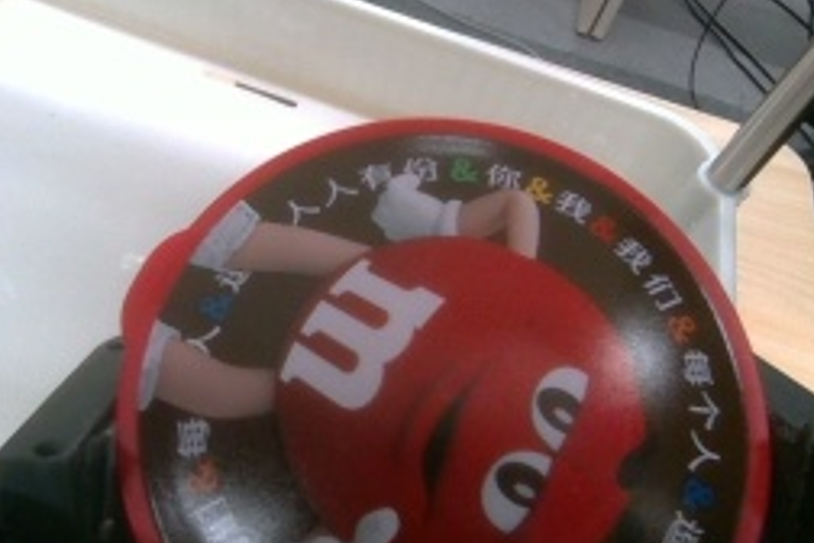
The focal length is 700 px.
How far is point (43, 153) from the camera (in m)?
0.22
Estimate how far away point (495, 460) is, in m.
0.07
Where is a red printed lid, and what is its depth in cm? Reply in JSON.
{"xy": [440, 412], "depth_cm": 7.1}
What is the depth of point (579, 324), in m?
0.07
